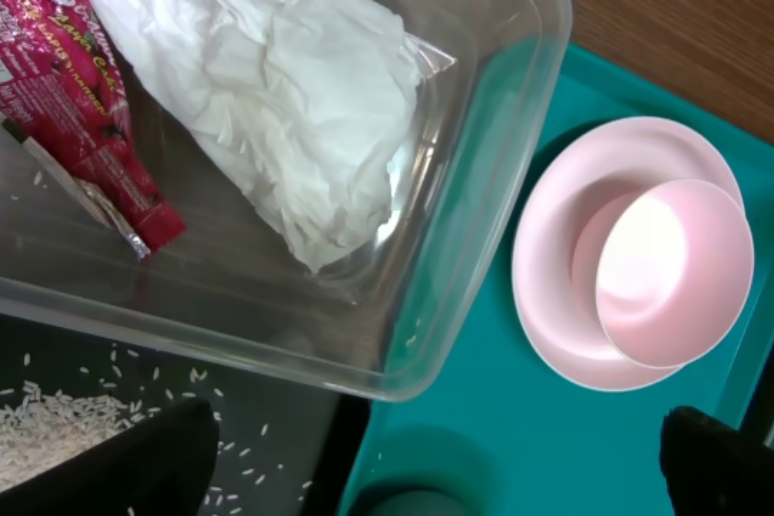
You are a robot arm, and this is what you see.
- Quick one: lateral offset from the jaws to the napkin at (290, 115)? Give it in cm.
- Left: 7.1 centimetres
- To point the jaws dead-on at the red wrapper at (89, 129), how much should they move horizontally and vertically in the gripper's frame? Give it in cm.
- Left: 15.3 centimetres and up: 3.5 centimetres
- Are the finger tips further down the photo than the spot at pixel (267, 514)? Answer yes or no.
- No
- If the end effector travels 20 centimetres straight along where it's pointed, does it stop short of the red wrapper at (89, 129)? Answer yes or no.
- No
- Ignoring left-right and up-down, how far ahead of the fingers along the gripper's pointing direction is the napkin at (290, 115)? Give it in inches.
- Around 6.1 inches
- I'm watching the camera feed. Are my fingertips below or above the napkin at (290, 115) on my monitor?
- Below
